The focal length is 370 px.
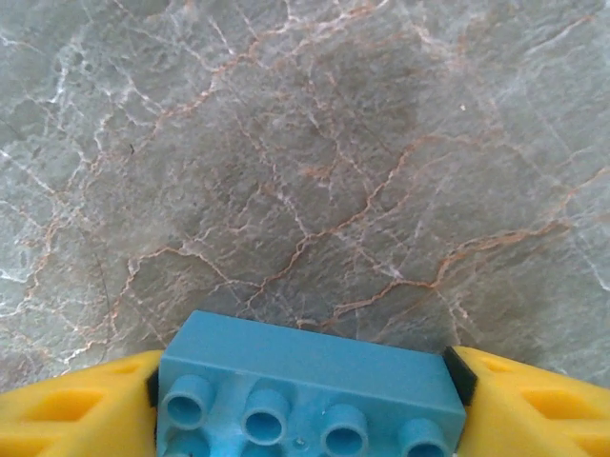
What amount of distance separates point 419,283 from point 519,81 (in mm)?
47

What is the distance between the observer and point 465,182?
79 millimetres

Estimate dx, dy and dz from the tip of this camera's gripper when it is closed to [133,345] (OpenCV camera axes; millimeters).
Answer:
(-47, -3, 6)

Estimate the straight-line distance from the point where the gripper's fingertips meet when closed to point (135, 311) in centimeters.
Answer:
4.7

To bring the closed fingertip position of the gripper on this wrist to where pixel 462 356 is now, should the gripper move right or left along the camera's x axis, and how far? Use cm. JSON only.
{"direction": "right", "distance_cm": 3.4}

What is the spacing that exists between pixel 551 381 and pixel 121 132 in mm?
103

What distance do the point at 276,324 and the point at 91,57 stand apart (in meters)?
0.073

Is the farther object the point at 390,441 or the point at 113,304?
the point at 113,304

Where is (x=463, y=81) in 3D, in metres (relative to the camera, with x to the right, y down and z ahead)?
(0.031, -0.029, 0.073)

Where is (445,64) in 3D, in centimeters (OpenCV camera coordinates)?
(2.7, -3.2, 7.3)

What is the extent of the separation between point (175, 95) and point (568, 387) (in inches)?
3.83

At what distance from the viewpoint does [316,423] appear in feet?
0.243

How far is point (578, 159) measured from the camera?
0.076 m

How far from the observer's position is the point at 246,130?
80 mm

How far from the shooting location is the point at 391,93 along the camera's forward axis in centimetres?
7.5

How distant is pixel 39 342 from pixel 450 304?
0.109 m

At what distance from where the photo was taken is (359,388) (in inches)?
2.90

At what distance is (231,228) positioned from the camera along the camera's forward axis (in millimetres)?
87

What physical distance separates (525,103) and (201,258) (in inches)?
3.07

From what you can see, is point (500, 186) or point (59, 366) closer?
point (500, 186)

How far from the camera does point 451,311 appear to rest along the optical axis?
0.088 meters

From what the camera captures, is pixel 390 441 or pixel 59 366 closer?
pixel 390 441

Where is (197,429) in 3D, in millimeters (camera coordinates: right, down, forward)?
(-23, 43, 77)

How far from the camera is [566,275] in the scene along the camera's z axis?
83mm
